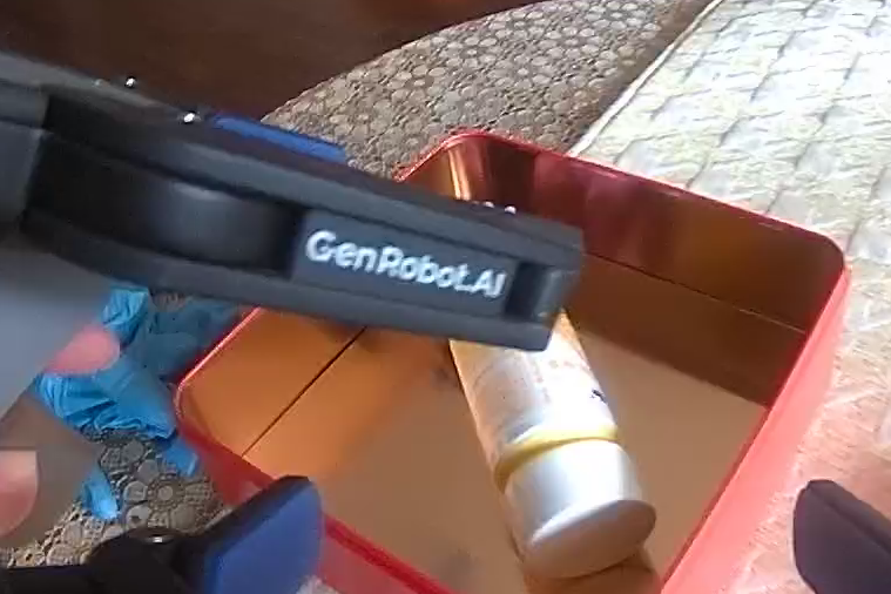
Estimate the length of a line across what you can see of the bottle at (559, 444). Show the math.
Physical size ≈ 4.2 cm
Edge pixels: (491, 468), (615, 425)
Size in the image = √((615 - 491)² + (468 - 425)²) = 131 px
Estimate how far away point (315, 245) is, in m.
0.118
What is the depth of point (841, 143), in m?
0.454
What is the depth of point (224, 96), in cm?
159.3
